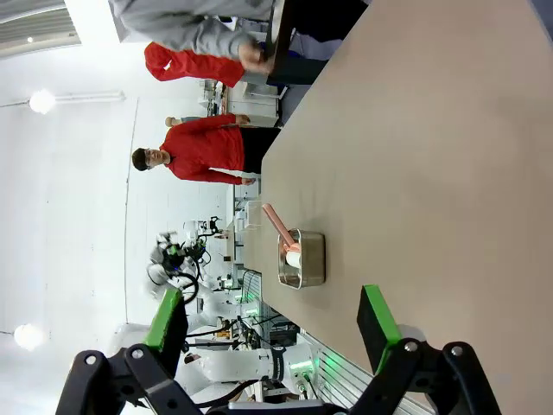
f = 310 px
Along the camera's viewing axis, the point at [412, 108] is 35 centimetres out.
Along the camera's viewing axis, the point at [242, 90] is 436 centimetres out.
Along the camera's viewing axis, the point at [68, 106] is 453 centimetres out.
